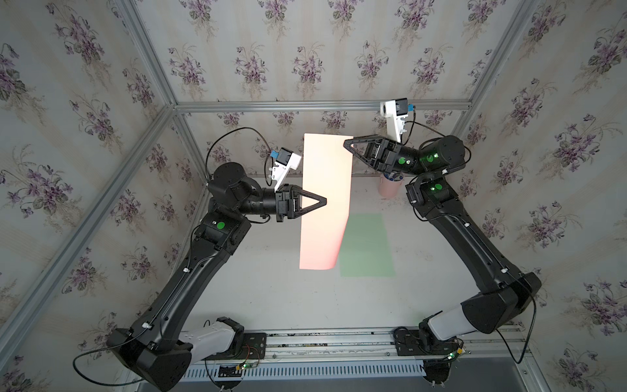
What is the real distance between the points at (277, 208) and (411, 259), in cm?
70.9
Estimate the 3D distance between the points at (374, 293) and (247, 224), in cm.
58.7
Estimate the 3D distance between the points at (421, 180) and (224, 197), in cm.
39.4
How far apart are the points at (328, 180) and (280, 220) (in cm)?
13.3
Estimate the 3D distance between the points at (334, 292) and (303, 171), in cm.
54.2
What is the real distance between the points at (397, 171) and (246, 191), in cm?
32.7
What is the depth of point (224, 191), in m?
0.420
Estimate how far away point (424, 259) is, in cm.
95.5
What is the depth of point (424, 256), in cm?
95.0
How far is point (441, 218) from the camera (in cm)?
48.4
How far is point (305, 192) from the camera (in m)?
0.501
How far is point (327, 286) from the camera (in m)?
0.873
